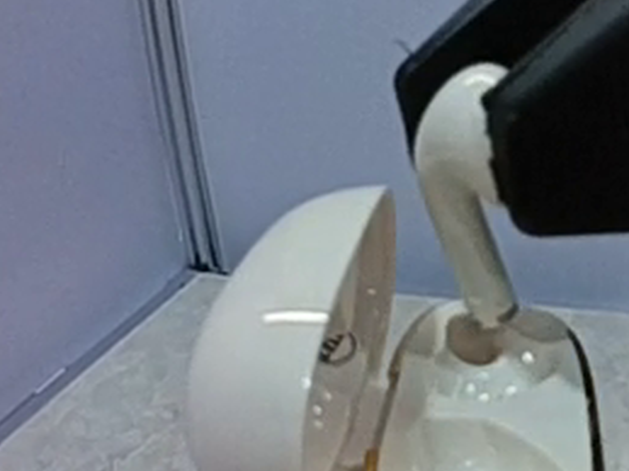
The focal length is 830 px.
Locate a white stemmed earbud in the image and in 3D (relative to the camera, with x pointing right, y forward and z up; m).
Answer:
(460, 195), at (0.016, 0.090, 0.004)

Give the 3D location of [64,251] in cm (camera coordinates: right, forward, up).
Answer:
(-25.2, 81.1, -1.9)

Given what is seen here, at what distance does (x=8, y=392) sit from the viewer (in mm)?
747

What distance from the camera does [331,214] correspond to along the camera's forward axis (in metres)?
0.090

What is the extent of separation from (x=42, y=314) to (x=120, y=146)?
20.2cm

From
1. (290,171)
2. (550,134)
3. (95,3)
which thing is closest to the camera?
(550,134)

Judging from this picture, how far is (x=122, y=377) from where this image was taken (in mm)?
761

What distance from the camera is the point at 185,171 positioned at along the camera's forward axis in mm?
962

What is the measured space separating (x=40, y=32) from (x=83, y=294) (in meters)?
0.266

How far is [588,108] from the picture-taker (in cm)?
7.9

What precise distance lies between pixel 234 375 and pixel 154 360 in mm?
729

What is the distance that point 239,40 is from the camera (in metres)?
0.877

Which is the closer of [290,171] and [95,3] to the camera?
[95,3]

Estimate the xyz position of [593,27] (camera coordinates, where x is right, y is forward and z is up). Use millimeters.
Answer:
(28, 78, 21)

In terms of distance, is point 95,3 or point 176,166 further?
point 176,166

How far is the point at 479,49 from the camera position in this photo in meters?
0.098

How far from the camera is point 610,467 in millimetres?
546

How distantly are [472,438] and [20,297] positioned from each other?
29.31 inches
